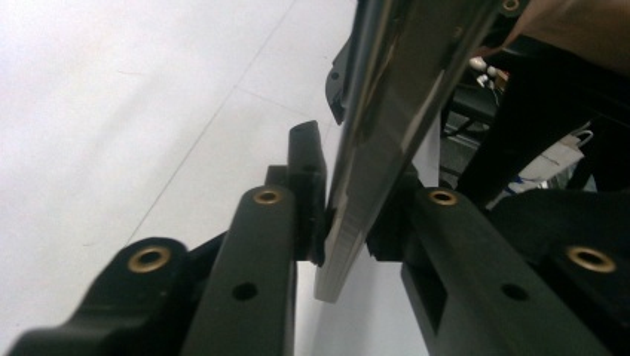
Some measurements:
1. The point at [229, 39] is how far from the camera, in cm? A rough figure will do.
roughly 32 centimetres
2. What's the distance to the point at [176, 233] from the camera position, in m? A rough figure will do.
roughly 0.20 metres
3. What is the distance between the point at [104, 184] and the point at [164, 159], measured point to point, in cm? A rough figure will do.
roughly 4 centimetres
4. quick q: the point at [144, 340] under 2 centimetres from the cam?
no
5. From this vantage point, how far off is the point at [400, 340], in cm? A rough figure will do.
roughly 20 centimetres
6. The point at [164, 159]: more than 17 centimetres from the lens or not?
yes
